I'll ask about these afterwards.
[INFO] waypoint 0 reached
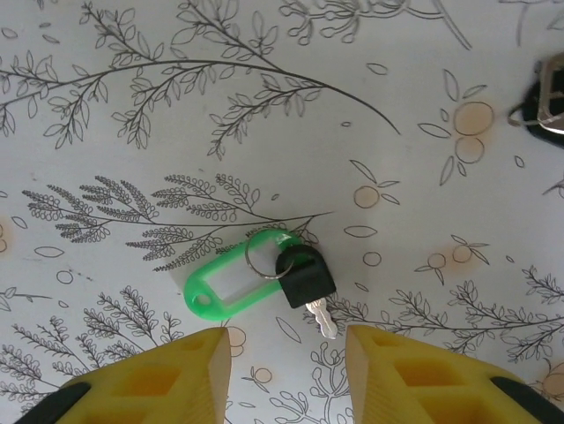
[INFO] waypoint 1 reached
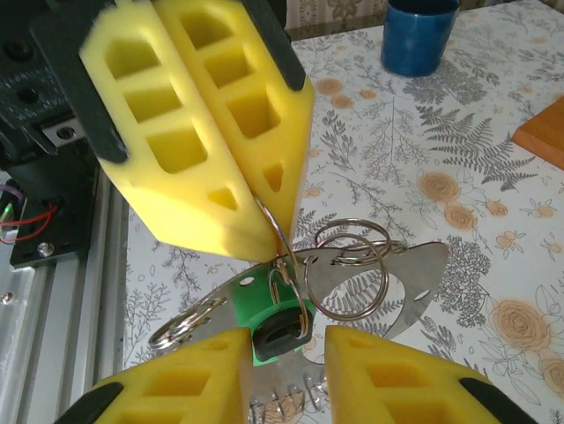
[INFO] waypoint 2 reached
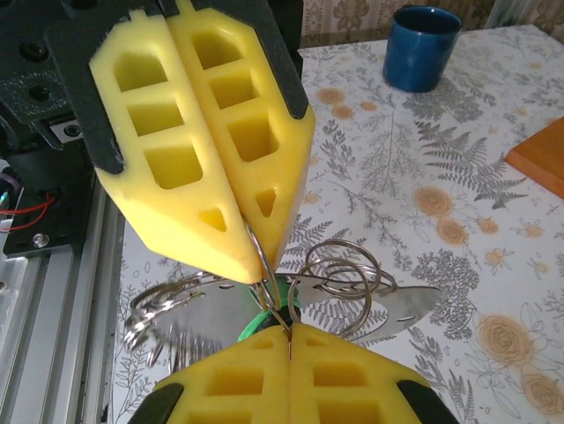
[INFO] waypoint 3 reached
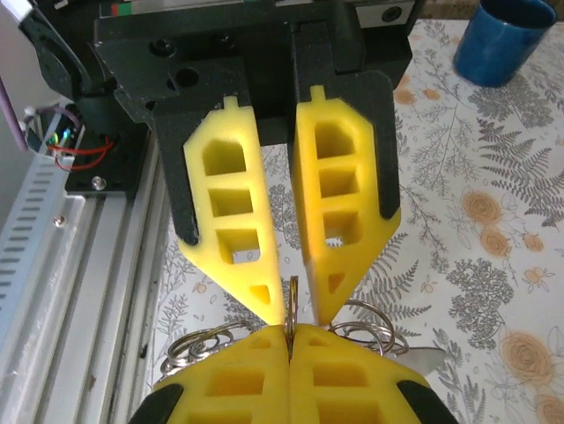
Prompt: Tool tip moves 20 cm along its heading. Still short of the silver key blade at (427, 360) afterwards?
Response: nope

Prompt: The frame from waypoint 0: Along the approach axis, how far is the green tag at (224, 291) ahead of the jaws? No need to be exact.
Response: I'd say 3 cm.

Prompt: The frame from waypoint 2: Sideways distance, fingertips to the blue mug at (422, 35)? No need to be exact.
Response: Roughly 17 cm right for the blue mug at (422, 35).

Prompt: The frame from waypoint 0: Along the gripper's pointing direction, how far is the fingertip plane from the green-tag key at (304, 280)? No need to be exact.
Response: Roughly 3 cm.

